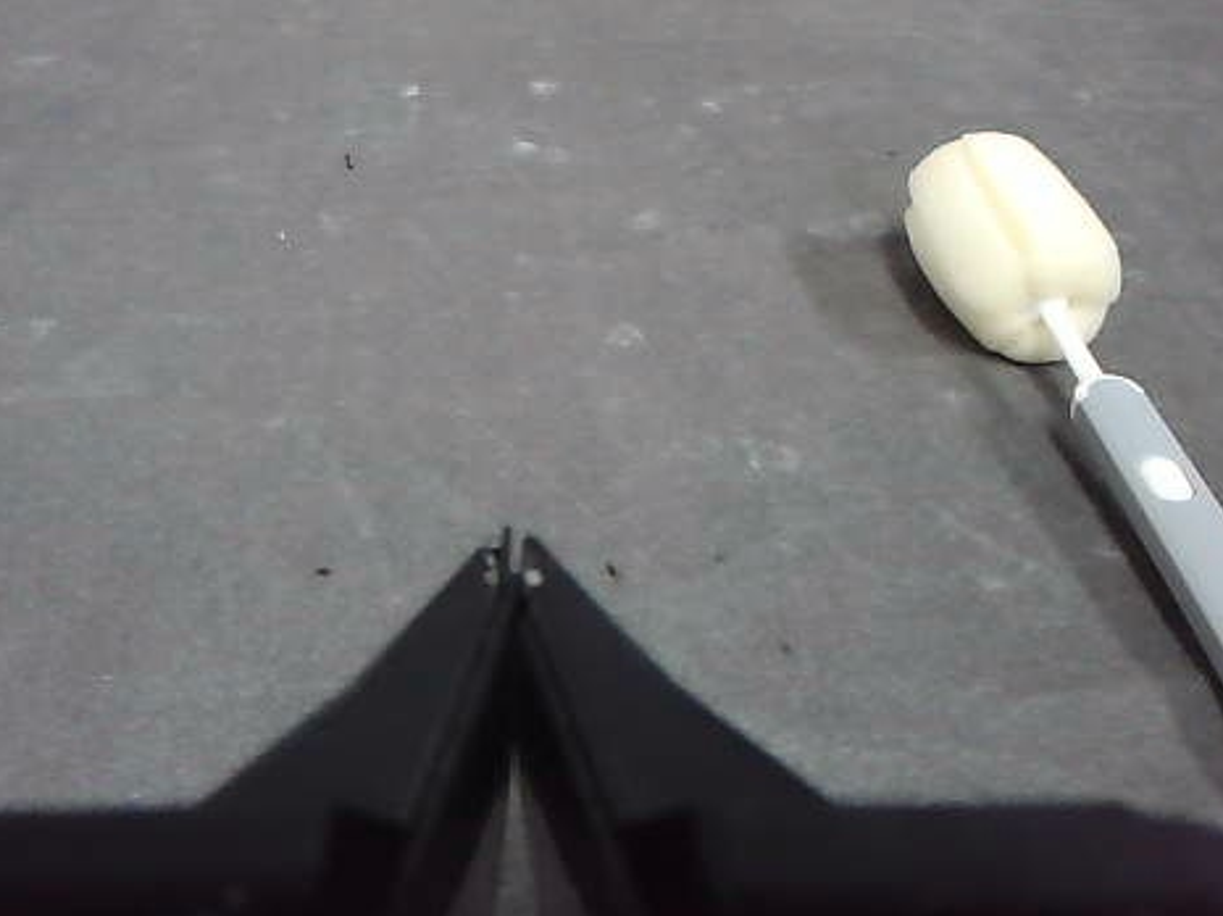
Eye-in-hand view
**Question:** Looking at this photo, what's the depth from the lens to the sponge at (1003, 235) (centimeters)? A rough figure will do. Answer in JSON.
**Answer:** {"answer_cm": 36}

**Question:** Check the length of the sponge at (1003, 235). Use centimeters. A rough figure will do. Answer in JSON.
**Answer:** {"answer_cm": 8}

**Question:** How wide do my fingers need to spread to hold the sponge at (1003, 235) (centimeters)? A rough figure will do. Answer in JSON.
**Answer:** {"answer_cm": 5}

